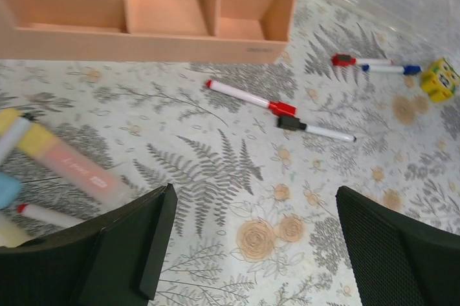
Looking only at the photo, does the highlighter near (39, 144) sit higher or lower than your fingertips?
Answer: higher
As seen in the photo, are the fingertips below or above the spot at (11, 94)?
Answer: below
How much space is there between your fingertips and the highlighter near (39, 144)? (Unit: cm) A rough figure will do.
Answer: 19 cm
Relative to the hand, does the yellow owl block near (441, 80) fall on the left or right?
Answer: right
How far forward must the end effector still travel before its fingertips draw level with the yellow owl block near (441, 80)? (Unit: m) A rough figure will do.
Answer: 0.28 m
